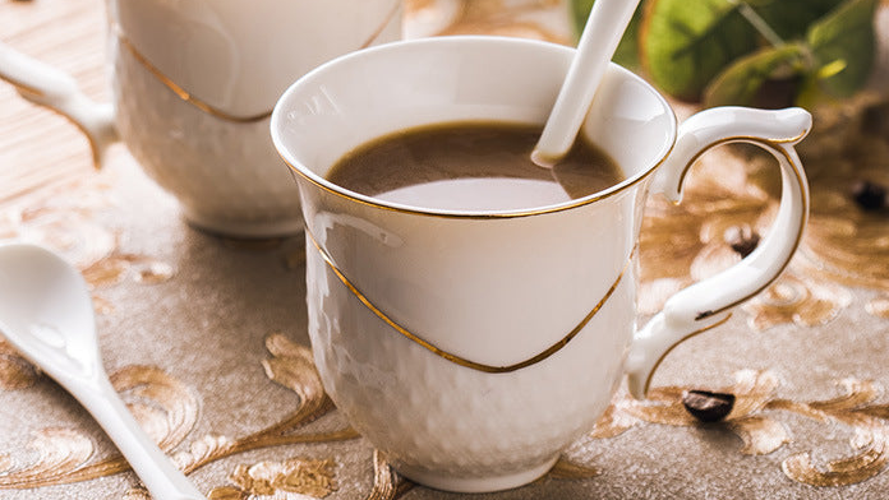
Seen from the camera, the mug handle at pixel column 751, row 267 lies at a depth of 47.0 centimeters.
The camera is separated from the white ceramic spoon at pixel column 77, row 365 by 50.1 centimeters.
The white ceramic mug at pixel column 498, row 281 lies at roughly 44.0 centimeters from the camera.
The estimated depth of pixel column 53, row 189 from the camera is 57.6 centimeters.
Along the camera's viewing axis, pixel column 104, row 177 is 58.1 centimeters out.
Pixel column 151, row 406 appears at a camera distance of 49.4 centimeters.
